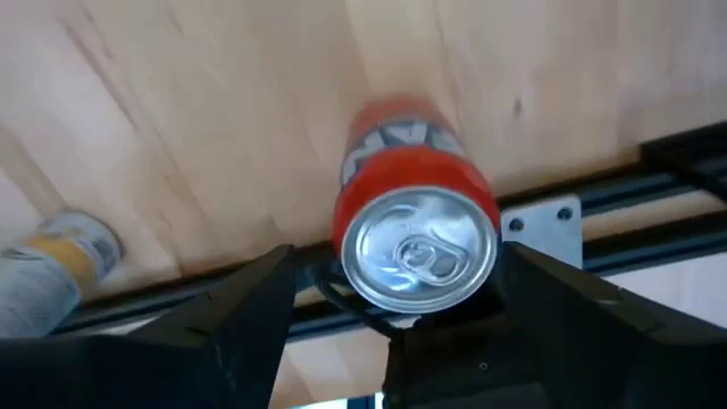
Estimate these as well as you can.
Ignoring sideways offset, the can at (415, 214) is ahead of the fingertips along the gripper's axis by 1.1 cm.
Lining up the fingers on the can at (415, 214) means moving them 0.6 cm to the right and 1.2 cm up.
